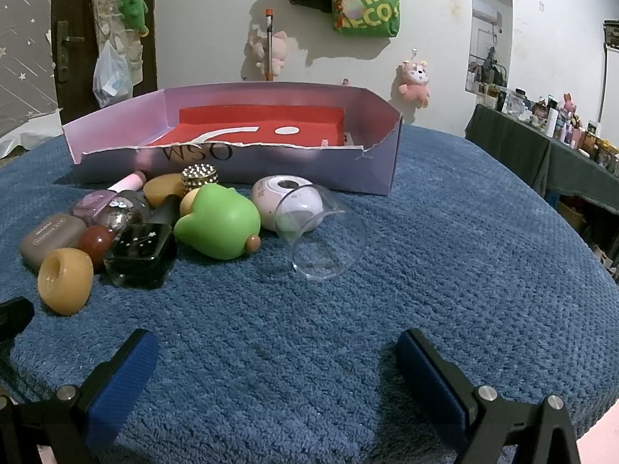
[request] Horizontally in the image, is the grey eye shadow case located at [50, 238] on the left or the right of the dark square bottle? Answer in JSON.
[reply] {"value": "left"}
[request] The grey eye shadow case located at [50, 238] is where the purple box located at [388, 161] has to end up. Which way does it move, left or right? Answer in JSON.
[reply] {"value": "left"}
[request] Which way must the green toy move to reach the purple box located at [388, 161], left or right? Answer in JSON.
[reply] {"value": "right"}
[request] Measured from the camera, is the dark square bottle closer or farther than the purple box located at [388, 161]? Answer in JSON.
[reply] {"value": "closer"}
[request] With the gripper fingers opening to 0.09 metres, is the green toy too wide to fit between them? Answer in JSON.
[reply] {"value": false}
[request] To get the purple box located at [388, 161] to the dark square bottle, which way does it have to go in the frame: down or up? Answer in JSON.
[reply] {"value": "down"}
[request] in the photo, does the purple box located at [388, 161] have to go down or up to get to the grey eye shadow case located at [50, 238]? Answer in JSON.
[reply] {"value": "down"}
